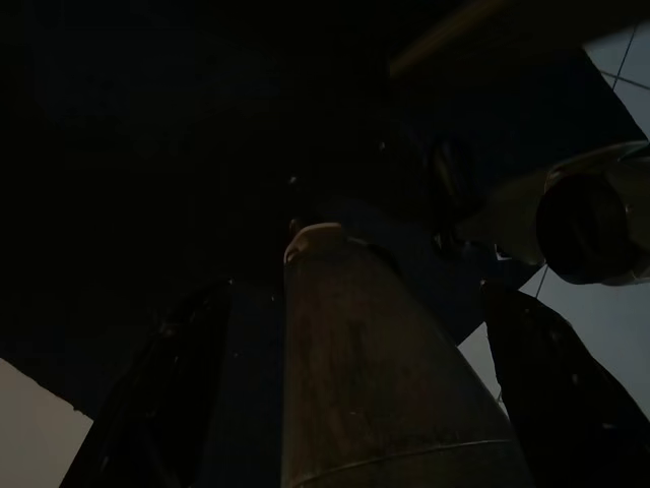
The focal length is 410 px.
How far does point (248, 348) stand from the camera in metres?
0.597

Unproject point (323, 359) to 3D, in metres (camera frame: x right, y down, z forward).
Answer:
(-0.001, 0.038, 0.136)

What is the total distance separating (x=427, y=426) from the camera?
0.348ft

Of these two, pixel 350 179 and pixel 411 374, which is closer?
pixel 411 374

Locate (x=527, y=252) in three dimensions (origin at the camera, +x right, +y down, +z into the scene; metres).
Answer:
(0.205, 0.008, 0.410)

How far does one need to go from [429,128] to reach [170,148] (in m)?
0.381

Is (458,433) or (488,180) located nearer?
(458,433)

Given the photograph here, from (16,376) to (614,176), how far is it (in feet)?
2.438

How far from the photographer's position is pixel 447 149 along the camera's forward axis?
61.6cm

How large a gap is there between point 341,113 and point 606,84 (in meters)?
0.461

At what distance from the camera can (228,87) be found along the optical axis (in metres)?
0.563

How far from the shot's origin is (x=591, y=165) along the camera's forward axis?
1.100ft

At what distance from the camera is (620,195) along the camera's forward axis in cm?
29.0

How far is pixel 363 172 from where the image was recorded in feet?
2.039

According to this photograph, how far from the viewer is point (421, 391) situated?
0.117m

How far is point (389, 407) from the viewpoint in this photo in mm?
112

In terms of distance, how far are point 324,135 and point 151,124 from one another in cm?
24.1

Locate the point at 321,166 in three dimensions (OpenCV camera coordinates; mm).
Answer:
(-6, -115, 598)

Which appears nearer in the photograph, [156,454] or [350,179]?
[156,454]

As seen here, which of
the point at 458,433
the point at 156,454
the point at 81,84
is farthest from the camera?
the point at 81,84

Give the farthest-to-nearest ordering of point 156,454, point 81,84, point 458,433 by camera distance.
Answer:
point 81,84
point 458,433
point 156,454

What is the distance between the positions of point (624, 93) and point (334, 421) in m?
0.863

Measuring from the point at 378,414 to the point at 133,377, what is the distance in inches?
2.62
